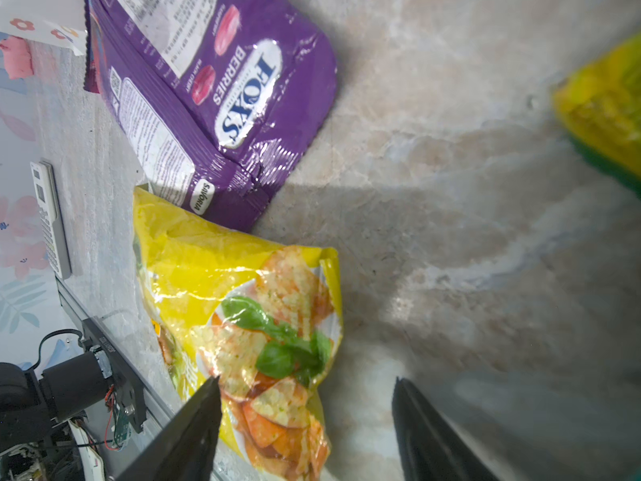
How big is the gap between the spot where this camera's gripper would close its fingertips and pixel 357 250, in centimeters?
5.1

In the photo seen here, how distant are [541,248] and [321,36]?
3.59 inches

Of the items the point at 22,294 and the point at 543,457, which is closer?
the point at 543,457

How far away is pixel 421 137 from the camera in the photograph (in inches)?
3.36

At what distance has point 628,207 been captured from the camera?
0.063 metres

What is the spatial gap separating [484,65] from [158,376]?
1.073ft

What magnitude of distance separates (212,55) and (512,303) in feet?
0.464

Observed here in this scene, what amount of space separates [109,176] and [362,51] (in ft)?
0.883

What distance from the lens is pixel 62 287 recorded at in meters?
0.510

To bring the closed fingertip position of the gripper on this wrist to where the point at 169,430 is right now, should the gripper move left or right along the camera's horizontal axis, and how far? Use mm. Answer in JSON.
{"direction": "left", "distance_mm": 33}

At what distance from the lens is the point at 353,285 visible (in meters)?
0.109

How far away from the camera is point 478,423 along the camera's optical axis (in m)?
0.090

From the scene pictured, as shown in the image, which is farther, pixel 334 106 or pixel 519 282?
pixel 334 106

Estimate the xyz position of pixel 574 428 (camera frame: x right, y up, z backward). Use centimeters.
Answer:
(6.9, -4.8, -7.6)

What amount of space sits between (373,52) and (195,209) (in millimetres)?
108

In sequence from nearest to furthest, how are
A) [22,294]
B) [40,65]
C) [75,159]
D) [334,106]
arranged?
[334,106] < [75,159] < [40,65] < [22,294]

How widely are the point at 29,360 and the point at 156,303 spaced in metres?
0.690

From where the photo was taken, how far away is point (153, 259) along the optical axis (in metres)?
0.109

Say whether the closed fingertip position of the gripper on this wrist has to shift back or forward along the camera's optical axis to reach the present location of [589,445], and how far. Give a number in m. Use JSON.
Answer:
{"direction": "back", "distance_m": 0.021}

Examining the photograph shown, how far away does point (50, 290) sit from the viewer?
20.71 inches

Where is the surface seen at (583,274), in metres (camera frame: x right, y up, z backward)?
(0.065, -0.008, -0.069)

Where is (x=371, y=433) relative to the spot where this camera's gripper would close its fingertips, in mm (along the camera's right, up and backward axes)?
(25, -27, -22)

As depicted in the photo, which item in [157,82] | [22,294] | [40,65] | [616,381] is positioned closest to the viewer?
[616,381]

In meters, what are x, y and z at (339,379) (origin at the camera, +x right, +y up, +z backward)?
(0.008, -0.059, -0.122)

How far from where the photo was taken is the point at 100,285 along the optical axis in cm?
33.5

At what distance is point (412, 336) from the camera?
9.8 cm
